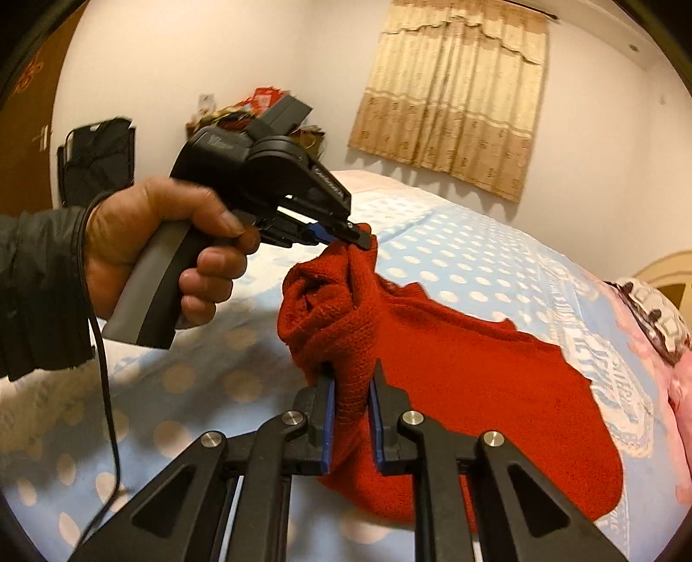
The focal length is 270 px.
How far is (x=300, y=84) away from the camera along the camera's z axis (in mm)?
2157

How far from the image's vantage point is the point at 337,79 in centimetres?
195.1

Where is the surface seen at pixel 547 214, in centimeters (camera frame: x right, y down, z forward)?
(158.3, -66.9, 159.8)

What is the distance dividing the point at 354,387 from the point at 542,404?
0.783 ft

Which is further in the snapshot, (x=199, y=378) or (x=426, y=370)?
(x=426, y=370)

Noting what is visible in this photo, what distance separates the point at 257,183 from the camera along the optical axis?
0.138m

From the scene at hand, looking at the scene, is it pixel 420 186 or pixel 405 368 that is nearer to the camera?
pixel 405 368

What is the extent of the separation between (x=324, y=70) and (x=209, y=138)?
2.894 metres

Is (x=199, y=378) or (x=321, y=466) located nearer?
(x=321, y=466)

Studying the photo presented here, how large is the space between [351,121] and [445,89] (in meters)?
0.937

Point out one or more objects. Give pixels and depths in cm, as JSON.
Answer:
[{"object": "red sweater", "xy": [475, 379], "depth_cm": 23.4}]

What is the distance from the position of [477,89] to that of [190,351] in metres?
2.383

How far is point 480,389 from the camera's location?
0.735ft

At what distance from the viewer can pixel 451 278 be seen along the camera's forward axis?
43.9 centimetres

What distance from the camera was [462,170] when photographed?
1.798 m

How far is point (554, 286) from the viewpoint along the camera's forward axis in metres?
0.542

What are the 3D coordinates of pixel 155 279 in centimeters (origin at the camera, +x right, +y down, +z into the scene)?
(-10.6, -1.1, 11.7)

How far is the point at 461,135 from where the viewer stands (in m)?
1.671
